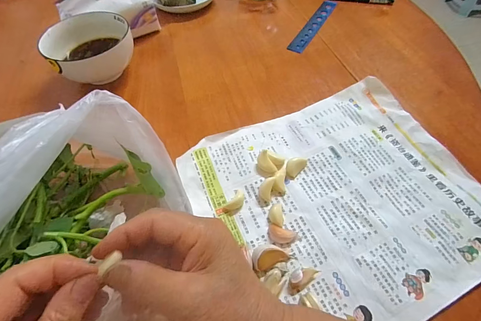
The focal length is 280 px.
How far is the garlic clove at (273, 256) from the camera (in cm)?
29.3
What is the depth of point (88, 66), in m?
0.446
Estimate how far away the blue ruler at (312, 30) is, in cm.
60.0
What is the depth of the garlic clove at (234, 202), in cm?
32.9
